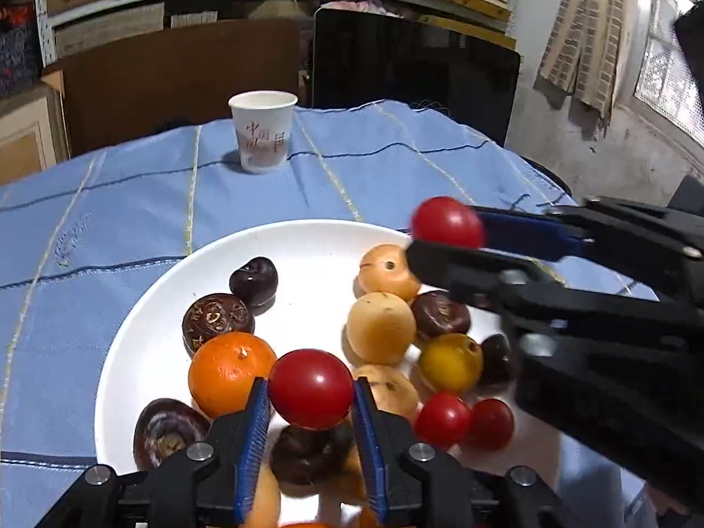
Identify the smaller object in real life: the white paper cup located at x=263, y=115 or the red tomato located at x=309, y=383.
the red tomato
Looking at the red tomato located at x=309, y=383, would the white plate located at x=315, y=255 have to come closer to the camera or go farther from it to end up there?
closer
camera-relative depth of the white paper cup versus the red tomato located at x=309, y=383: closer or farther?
farther
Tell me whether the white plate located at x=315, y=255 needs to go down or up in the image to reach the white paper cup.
up
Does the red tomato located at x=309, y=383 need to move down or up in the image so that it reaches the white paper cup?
up
